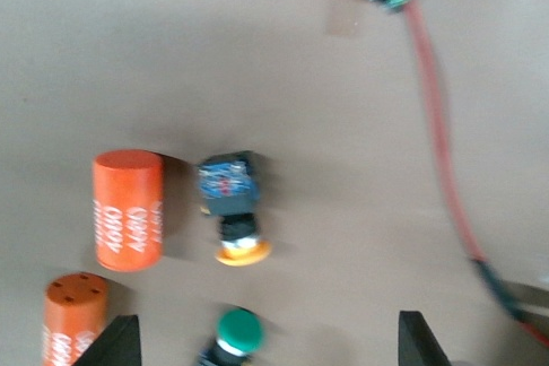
Looking at the orange cylinder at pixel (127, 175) and the green-capped button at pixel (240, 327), which would measure shorter in length if you took a ruler to it?
(A) the green-capped button
(B) the orange cylinder
-> A
From the camera's view, to reach the green-capped button, which way must the orange cylinder travel horizontally?
(A) left
(B) right
-> B
From the orange cylinder, which vertical direction in the image leads to the green-capped button? Pick up or down.
(A) up
(B) down
-> B
